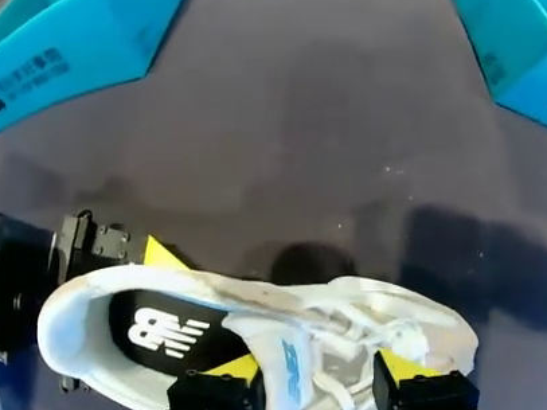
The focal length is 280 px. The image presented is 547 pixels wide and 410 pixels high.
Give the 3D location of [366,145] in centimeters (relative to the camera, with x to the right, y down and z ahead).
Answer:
(8.1, -5.5, 24.0)

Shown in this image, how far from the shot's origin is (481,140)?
0.791ft

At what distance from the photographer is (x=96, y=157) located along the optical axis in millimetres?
251

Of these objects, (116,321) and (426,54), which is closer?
(116,321)

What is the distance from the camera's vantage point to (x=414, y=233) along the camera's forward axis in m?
0.218

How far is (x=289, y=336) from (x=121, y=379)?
118 millimetres

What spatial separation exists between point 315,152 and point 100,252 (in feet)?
0.620

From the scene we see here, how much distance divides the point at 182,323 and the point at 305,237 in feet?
0.373

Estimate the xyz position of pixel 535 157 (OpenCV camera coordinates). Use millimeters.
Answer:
(315, -76, 236)

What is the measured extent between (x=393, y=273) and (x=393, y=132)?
13.1cm

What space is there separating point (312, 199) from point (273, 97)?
4.23 inches

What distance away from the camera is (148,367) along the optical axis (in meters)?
0.163

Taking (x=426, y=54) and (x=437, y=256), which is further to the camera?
(x=426, y=54)

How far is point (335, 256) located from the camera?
0.216m

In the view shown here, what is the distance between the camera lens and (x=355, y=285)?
0.197 m

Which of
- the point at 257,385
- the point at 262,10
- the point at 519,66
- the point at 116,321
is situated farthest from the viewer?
the point at 262,10

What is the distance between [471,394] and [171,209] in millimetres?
236

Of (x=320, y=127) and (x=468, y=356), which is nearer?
(x=468, y=356)

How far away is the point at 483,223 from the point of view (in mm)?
217

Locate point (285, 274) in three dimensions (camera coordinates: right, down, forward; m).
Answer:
(0.009, 0.054, 0.214)

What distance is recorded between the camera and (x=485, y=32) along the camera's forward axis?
9.74 inches

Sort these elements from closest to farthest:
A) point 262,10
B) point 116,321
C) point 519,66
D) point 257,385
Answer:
point 257,385 → point 116,321 → point 519,66 → point 262,10

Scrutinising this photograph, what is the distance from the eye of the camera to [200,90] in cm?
26.3
